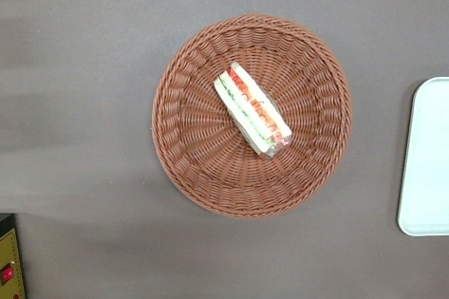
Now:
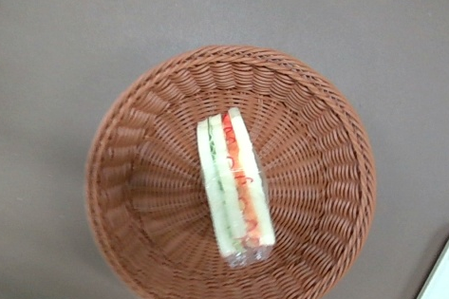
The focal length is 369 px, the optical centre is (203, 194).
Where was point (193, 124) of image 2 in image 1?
[210, 85]
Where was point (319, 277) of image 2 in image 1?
[331, 154]
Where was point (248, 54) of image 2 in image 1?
[230, 24]
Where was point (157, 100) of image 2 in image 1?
[181, 77]
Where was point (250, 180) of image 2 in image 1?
[262, 102]
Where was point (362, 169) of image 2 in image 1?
[332, 69]
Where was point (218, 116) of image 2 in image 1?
[225, 72]
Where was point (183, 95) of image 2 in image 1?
[196, 68]
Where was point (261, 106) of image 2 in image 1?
[250, 55]
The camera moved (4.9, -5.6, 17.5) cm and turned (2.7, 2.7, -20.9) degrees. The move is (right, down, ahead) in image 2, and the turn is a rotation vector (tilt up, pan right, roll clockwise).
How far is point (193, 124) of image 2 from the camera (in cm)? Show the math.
Match in image 1: (210, 85)
Lens distortion: small
Corrected for the turn = (210, 85) rotated by (-2.7, -2.7, 20.9) degrees = (228, 110)
Disparity in x = 228 - 193 = 35 px
Pixels from centre = 228 - 203 = 25 px
Depth = (focal length * move right - pixels from centre * move ahead) / disparity = (369 * 4.9 - 25 * 17.5) / 35 = (1808.1 - 437.5) / 35 = 1370.6 / 35 = 39.2 cm
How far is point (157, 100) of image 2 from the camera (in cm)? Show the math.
Match in image 1: (181, 77)
Lens distortion: small
Corrected for the turn = (181, 77) rotated by (-2.7, -2.7, 20.9) degrees = (204, 92)
Disparity in x = 204 - 157 = 47 px
Pixels from centre = 204 - 203 = 1 px
Depth = (focal length * move right - pixels from centre * move ahead) / disparity = (369 * 4.9 - 1 * 17.5) / 47 = (1808.1 - 17.5) / 47 = 1790.6 / 47 = 38.1 cm
